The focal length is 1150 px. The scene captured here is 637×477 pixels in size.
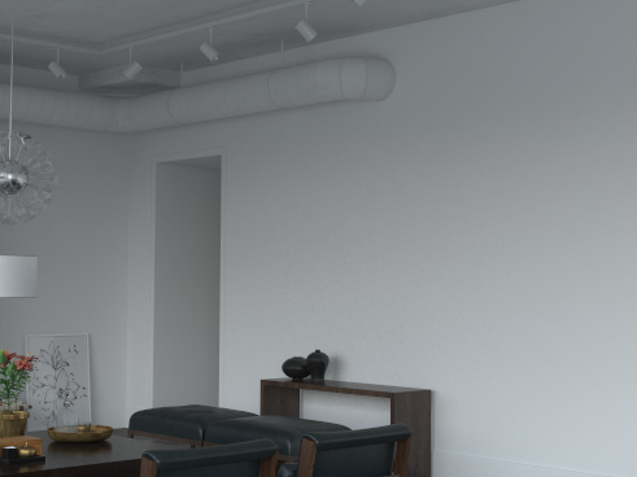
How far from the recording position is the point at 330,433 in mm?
5033

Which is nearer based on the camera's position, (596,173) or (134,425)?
(596,173)

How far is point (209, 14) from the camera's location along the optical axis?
803 cm

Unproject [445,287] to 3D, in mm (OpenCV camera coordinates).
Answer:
(879, 336, 7992)

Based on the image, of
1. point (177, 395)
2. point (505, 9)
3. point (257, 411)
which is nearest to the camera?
point (505, 9)

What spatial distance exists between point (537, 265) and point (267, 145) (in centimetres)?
280

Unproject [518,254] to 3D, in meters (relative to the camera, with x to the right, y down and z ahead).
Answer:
(1.31, 0.11, 7.56)

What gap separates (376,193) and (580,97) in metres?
1.81

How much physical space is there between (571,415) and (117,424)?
4833 mm

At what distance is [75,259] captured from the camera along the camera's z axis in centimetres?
1032

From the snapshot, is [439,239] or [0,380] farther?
[439,239]

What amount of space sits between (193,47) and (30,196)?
300cm

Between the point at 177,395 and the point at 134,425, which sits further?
the point at 177,395

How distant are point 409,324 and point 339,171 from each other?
1345 mm

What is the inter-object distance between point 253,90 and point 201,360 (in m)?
3.07

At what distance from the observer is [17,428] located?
6.61 metres

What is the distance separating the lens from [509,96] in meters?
7.65

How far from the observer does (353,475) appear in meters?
5.21

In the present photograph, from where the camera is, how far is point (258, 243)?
9409mm

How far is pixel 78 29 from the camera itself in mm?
8495

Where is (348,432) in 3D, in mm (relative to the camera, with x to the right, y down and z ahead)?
(131, 858, 5111)

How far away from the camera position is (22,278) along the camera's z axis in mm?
5496

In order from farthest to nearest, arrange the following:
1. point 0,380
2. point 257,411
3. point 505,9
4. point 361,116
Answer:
1. point 257,411
2. point 361,116
3. point 505,9
4. point 0,380
